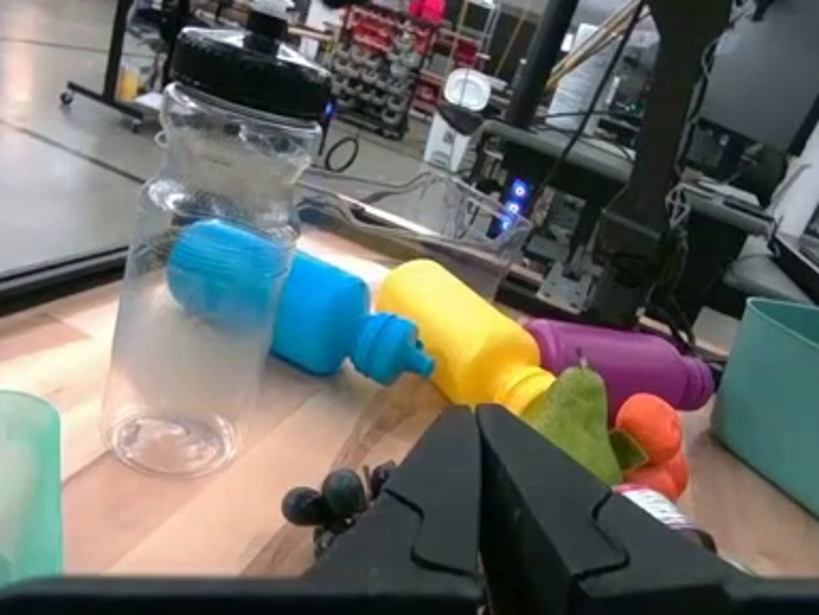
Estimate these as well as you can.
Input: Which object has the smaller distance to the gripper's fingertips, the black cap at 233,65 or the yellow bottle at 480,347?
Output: black cap
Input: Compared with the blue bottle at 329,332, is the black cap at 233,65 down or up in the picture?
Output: up
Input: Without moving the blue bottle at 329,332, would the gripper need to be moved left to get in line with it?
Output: yes
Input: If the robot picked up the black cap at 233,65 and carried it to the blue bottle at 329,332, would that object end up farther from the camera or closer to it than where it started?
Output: farther
